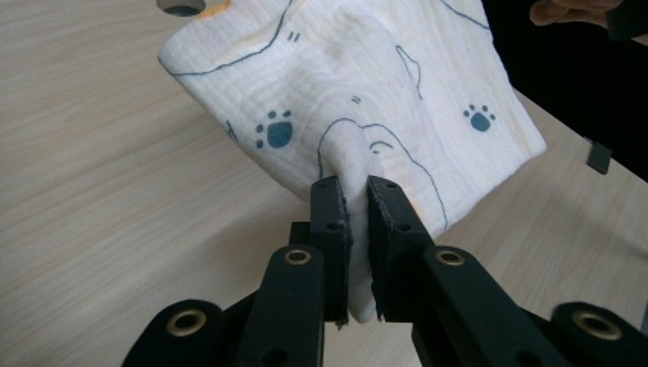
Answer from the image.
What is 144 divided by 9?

144 divided by 9 is 16.

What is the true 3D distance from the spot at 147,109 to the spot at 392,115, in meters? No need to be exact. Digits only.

0.23

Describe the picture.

A black two-jawed gripper pinches a white cloth with animal-themed prints above a light wood-grain surface.

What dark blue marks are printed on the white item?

Paw prints and thin lines

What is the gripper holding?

A white printed cloth

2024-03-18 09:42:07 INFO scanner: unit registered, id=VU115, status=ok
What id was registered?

VU115

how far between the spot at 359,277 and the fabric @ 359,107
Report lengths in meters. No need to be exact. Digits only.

0.06

